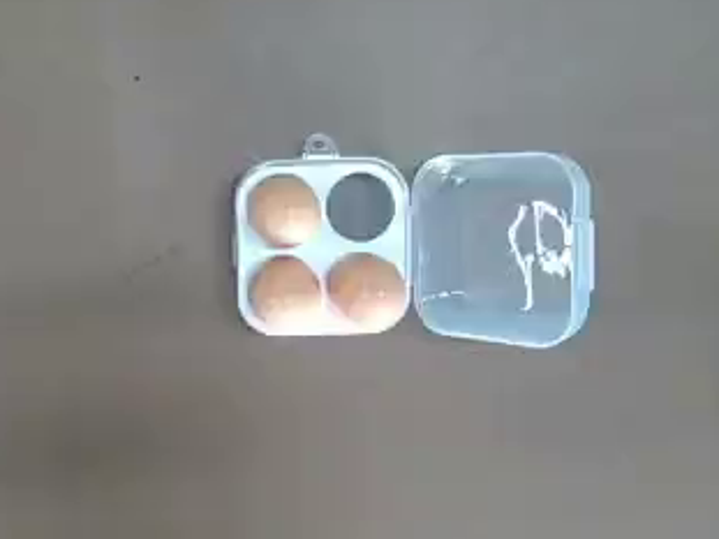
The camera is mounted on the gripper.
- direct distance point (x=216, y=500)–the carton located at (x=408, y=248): 20.5 cm
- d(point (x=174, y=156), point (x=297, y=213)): 9.5 cm
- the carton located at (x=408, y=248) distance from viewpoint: 54.0 cm
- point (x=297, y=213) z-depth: 51.3 cm
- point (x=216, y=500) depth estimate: 57.2 cm
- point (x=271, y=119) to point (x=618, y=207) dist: 22.2 cm
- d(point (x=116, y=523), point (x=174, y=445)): 6.6 cm
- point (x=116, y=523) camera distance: 56.6 cm
